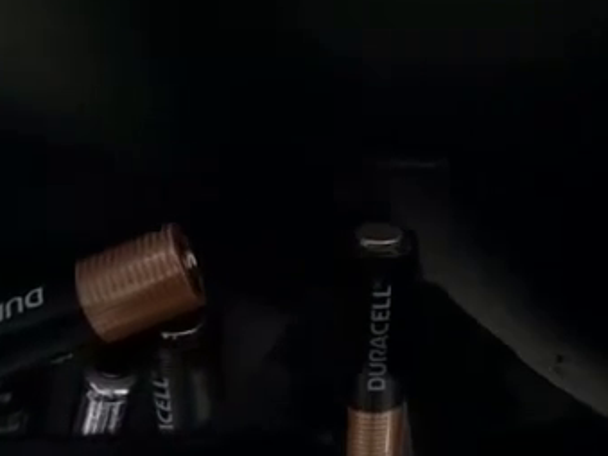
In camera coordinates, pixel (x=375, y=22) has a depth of 9 centimeters.
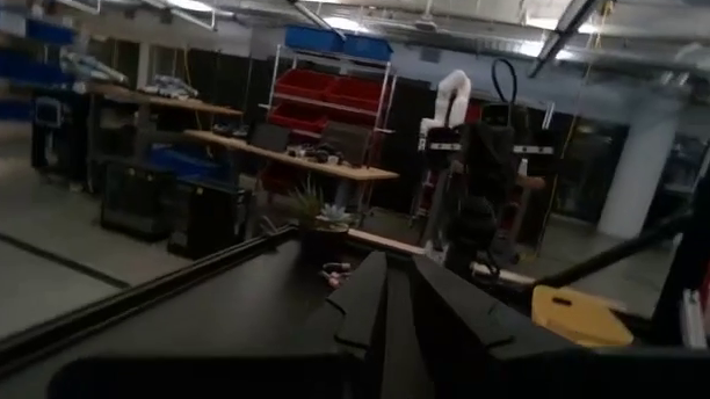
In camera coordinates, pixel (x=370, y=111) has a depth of 346 centimeters.
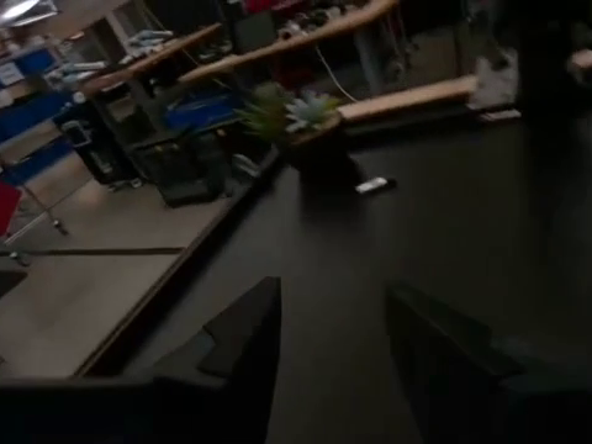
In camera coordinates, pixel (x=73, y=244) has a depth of 316 centimeters.
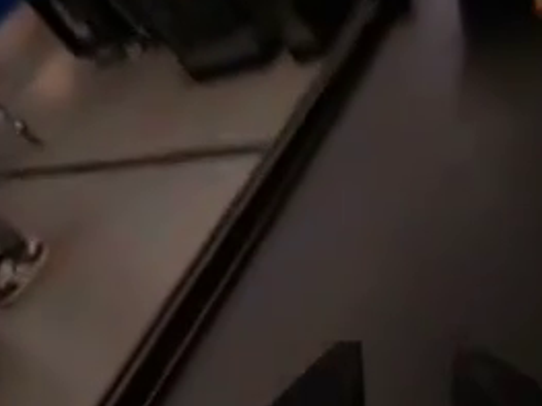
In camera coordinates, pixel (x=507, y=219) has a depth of 35 centimeters.
